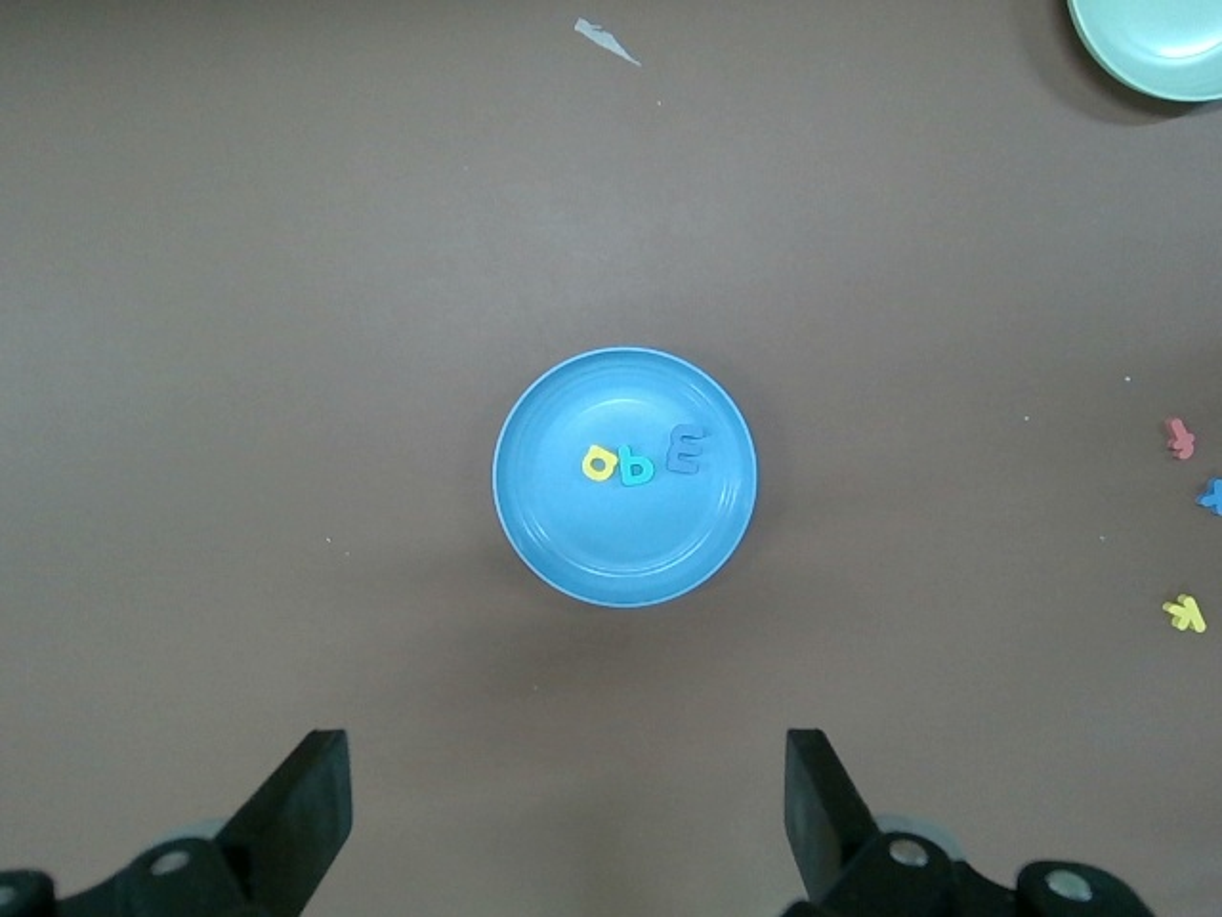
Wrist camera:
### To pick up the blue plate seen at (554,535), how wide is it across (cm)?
19.8 cm

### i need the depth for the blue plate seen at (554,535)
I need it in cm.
57.1 cm

